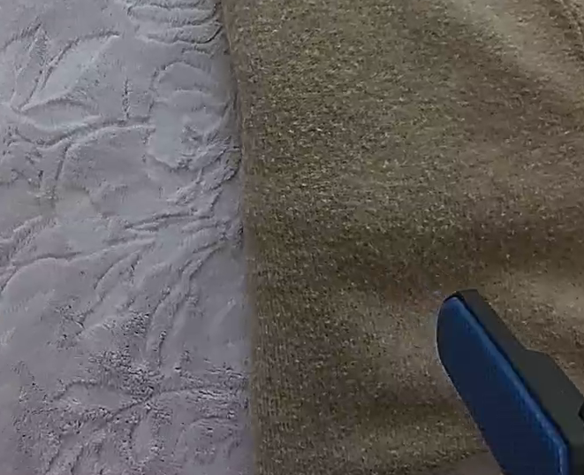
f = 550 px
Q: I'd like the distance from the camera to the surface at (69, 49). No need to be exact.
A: 214 millimetres
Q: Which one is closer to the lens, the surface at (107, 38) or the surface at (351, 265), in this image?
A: the surface at (351, 265)
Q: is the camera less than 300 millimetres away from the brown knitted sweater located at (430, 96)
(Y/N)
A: Y
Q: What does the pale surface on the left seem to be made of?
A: Soft plush fabric
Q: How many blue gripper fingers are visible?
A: Just one
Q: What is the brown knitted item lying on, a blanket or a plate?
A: Blanket
